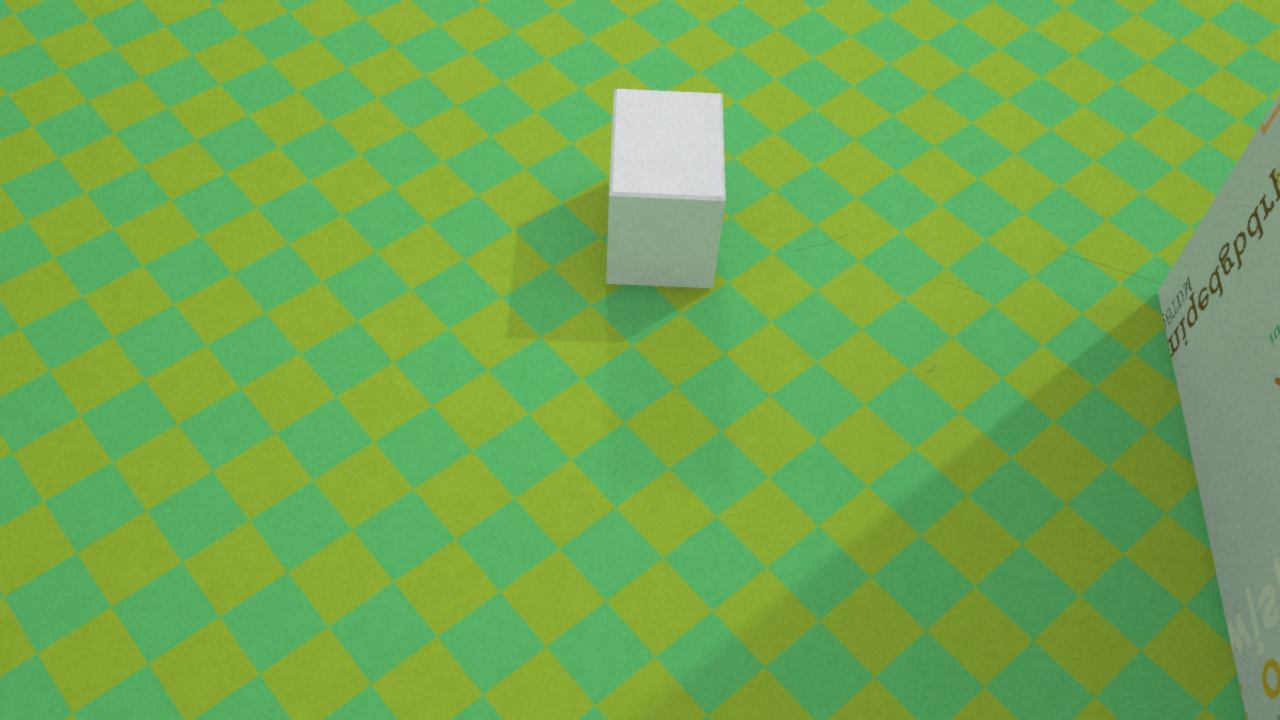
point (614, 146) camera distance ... 35.0 centimetres
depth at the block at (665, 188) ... 34.1 centimetres
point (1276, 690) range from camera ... 28.6 centimetres
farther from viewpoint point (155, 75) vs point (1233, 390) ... Point (155, 75)
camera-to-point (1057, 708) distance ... 29.9 centimetres
